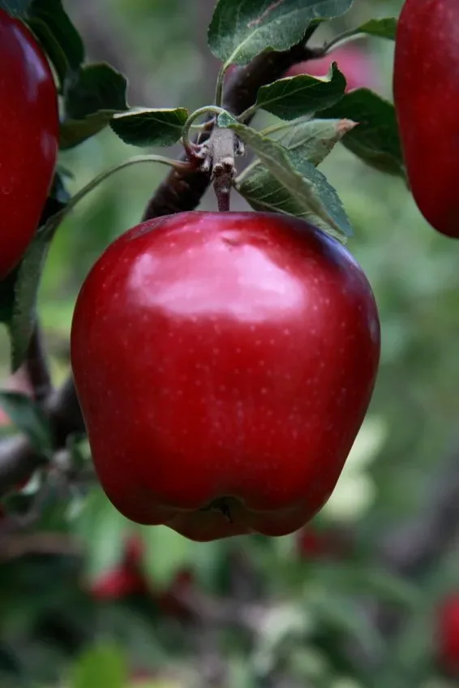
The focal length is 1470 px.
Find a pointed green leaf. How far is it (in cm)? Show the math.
Pixel: (284, 171)
Edge pixels: (224, 114), (341, 231)
Apparent size = √((341 − 224)² + (231 − 114)²) = 165 px
Real size ≈ 3.7 cm
Depth = focal length × real size / apparent size = 1470 × 3.7 / 165 = 33.0 cm
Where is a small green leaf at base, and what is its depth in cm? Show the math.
Pixel: (302, 94)
Edge pixels: (255, 105), (345, 84)
Apparent size = √((345 − 255)² + (105 − 84)²) = 92 px
Real size ≈ 2.3 cm
Depth = focal length × real size / apparent size = 1470 × 2.3 / 92 = 36.7 cm
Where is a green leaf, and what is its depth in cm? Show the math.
Pixel: (28, 290)
Edge pixels: (12, 367), (56, 213)
Apparent size = √((56 − 12)² + (367 − 213)²) = 160 px
Real size ≈ 4.2 cm
Depth = focal length × real size / apparent size = 1470 × 4.2 / 160 = 38.6 cm
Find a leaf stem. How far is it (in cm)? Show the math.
Pixel: (102, 178)
Edge pixels: (42, 230), (177, 160)
Apparent size = √((177 − 42)² + (230 − 160)²) = 152 px
Real size ≈ 3.9 cm
Depth = focal length × real size / apparent size = 1470 × 3.9 / 152 = 37.7 cm
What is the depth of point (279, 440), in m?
0.342
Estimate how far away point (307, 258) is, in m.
0.345
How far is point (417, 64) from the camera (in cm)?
34.2
